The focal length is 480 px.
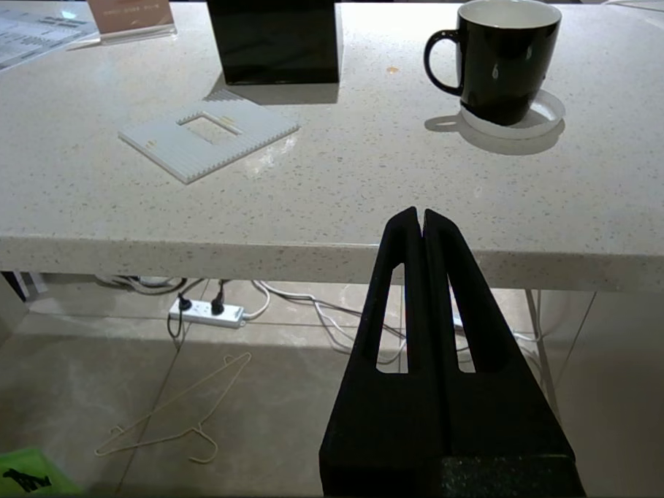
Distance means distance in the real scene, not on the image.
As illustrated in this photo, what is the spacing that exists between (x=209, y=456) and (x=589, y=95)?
1107mm

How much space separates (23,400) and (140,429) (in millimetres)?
347

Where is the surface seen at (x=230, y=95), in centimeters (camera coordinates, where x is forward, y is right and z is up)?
(54.7, -11.2, 17.3)

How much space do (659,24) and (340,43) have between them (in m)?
0.495

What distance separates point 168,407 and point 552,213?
1161mm

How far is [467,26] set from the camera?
16.13 inches

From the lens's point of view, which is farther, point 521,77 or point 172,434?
point 172,434

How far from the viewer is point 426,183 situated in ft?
1.309

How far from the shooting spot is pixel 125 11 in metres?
0.696

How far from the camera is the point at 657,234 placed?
331mm

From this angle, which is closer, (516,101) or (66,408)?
(516,101)

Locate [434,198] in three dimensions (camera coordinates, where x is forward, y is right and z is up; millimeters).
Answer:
(382, 85, 41)

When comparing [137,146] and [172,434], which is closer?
[137,146]

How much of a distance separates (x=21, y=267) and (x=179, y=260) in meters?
0.135

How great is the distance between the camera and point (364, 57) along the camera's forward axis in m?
0.617

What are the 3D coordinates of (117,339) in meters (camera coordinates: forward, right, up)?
(1.421, -0.611, -0.260)

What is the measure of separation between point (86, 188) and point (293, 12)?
0.276 metres

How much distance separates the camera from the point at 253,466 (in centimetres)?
113.4

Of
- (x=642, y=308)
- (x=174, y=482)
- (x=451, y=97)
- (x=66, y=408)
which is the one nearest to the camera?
(x=451, y=97)

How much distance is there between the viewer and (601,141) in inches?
16.89

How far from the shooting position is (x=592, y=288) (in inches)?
13.61

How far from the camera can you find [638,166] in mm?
393

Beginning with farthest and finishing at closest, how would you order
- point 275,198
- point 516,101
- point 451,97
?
1. point 451,97
2. point 516,101
3. point 275,198
